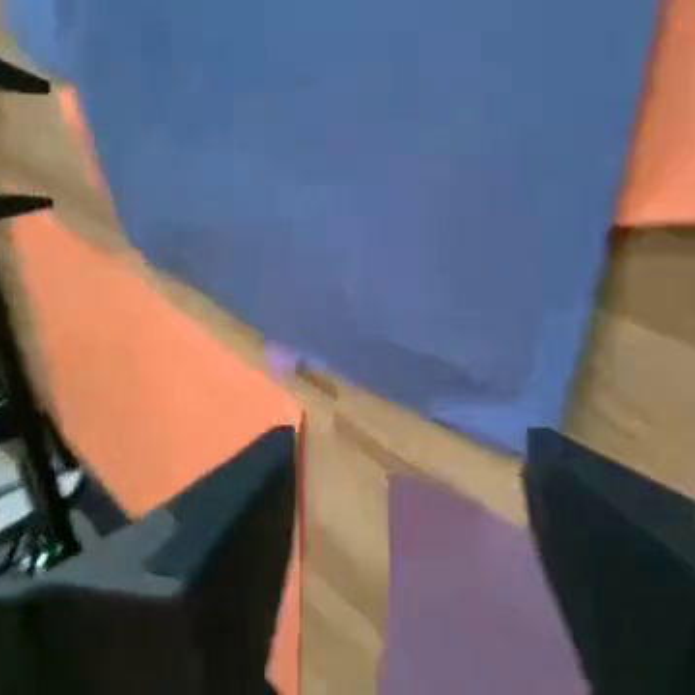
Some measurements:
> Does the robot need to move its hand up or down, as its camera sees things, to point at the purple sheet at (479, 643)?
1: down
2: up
1
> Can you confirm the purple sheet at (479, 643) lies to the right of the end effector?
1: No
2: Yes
2
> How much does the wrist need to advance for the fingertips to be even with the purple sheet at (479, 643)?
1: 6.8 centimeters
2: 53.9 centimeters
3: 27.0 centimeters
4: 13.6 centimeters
1
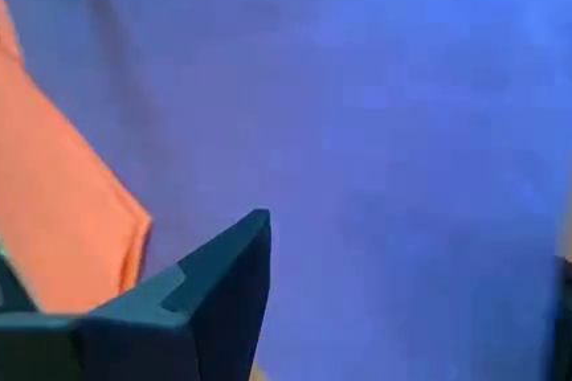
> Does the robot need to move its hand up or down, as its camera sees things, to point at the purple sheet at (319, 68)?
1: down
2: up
2
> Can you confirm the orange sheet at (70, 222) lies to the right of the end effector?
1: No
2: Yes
1
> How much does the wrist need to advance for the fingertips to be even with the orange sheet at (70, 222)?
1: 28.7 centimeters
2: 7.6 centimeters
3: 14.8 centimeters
3
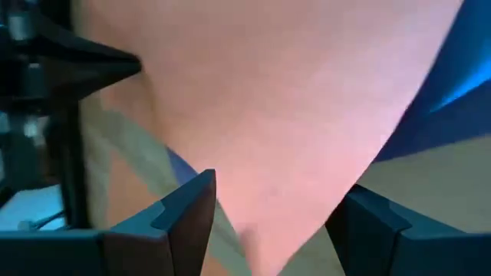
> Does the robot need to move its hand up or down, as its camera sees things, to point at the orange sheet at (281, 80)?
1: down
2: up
2
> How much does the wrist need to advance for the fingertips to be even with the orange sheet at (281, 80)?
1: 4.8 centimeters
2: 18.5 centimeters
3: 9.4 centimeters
1
